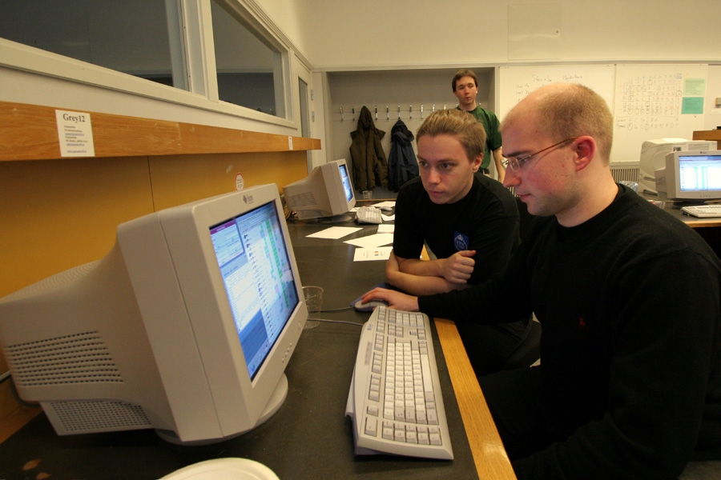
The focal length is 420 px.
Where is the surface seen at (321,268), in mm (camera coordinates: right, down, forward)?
(-154, 113, 1651)

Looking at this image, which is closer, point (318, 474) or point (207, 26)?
point (318, 474)

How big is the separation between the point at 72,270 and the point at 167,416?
11.3 inches

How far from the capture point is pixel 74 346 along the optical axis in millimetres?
625

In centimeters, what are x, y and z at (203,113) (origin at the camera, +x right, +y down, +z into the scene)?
(-65, -53, 173)

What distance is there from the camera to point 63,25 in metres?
3.38

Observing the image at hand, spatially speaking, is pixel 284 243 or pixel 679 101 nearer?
pixel 284 243

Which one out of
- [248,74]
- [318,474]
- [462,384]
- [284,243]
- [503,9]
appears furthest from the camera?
[248,74]

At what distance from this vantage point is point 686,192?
2918mm

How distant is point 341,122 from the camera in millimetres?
4871

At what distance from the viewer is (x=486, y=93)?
4.80 metres

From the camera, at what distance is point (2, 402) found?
77 cm

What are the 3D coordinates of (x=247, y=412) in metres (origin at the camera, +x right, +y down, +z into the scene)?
(-0.16, 0.24, 0.58)

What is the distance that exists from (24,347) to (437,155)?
3.72 ft

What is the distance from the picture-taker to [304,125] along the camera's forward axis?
4.10m

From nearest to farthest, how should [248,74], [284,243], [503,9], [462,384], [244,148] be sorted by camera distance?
[462,384], [284,243], [244,148], [503,9], [248,74]

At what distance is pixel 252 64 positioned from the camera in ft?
16.9

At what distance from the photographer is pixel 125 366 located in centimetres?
61

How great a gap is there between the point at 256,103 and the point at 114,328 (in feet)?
21.1

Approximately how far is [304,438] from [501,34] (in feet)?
15.8

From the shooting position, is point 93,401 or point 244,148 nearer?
point 93,401

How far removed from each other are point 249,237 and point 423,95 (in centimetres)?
449

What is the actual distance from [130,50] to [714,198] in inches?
205
